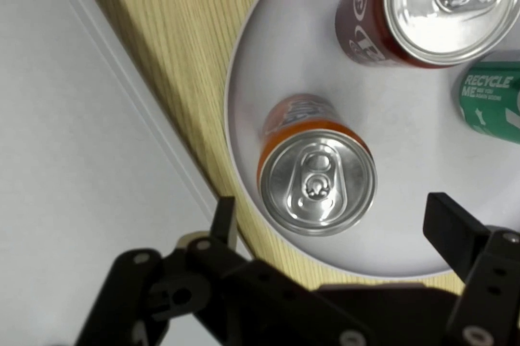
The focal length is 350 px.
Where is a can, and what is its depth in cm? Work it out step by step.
Location: (316, 167)
Opposite edges: (258, 164), (374, 164)
Apparent size = 374 - 258 = 116 px
Physical size ≈ 5.2 cm
Depth = focal length * physical size / apparent size = 350 * 5.2 / 116 = 15.7 cm
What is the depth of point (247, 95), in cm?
24.7
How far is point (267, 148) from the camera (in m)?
0.164
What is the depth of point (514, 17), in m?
0.137
